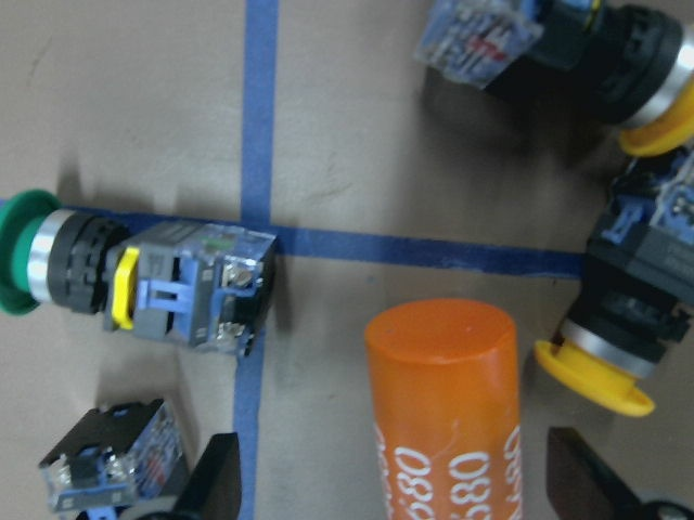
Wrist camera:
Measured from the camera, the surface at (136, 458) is 0.16 m away.
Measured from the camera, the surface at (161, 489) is 0.17 m away.
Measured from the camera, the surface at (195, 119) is 0.16 m away.
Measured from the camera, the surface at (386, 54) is 0.16 m away.
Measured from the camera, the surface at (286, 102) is 0.16 m away.
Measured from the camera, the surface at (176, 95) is 0.16 m away.
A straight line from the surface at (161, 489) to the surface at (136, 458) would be 0.02 m long.
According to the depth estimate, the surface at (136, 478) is 0.16 m from the camera.
